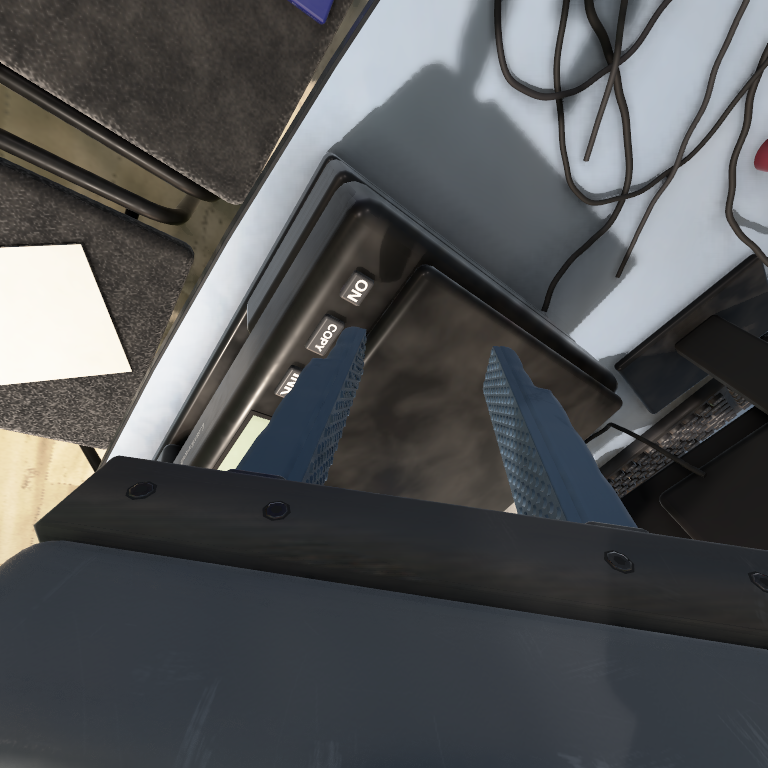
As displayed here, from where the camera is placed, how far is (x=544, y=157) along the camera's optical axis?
0.369 meters

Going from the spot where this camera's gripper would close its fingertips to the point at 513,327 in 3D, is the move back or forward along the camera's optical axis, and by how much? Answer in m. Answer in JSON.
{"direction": "forward", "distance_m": 0.064}

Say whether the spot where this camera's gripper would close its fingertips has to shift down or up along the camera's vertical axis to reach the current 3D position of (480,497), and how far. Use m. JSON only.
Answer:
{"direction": "down", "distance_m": 0.114}

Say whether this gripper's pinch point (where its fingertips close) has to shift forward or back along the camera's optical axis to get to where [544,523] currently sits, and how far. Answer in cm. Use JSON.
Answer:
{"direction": "back", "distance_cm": 13.0}

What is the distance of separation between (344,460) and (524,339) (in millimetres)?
151

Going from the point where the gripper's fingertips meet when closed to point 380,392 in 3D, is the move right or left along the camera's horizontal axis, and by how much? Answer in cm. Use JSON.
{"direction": "left", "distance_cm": 2.3}

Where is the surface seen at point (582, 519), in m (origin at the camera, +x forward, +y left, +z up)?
(0.095, -0.045, -0.031)

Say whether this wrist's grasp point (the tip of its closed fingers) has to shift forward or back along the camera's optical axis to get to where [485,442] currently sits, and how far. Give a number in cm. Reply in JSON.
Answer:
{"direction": "forward", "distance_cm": 12.4}

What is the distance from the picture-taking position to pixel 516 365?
17.9cm

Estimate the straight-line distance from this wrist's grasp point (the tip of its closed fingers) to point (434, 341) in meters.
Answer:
0.054

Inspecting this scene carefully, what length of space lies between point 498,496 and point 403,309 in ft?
0.738

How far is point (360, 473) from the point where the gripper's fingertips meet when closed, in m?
0.140

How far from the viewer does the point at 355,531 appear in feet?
0.229

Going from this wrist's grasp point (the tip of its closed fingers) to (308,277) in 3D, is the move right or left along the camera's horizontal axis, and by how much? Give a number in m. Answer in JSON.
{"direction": "left", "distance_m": 0.065}

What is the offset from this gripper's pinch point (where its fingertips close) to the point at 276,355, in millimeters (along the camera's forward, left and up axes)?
(52, 87, 6)

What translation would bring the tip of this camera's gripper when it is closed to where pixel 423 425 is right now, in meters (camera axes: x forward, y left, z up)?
(0.094, -0.008, -0.042)

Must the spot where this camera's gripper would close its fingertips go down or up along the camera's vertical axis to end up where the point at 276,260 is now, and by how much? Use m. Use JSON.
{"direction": "up", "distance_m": 0.082}

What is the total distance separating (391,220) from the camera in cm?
23.0

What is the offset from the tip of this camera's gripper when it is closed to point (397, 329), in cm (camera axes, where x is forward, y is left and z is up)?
(3.9, 1.3, 2.0)

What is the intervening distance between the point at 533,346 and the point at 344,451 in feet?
0.490
